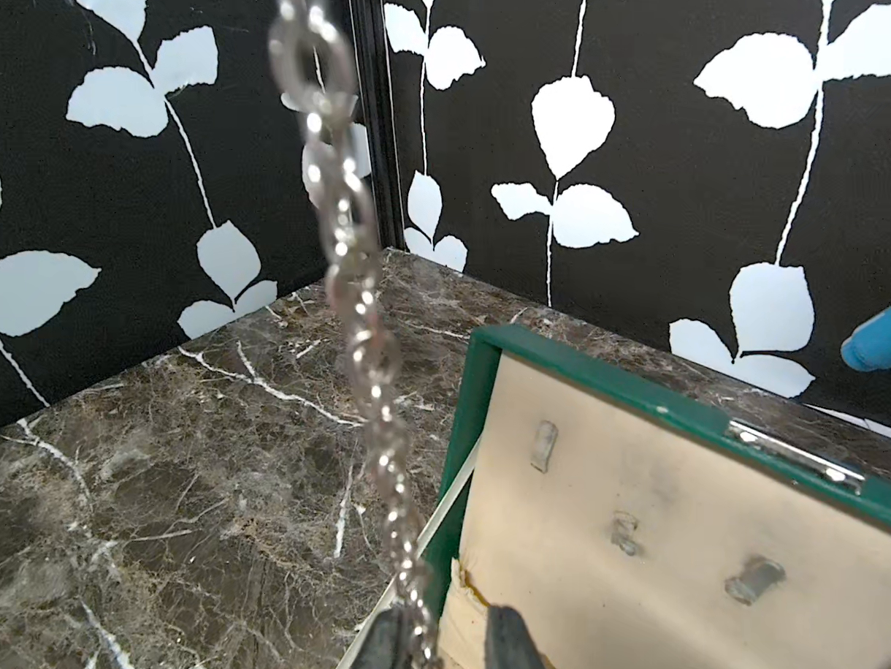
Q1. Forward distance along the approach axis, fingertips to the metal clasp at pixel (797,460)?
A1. Approx. 0.044 metres.

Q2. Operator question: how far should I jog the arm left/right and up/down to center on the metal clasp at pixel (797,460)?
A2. 0.096 metres to the right, 0.003 metres up.

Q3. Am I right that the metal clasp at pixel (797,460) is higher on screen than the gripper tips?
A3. Yes.

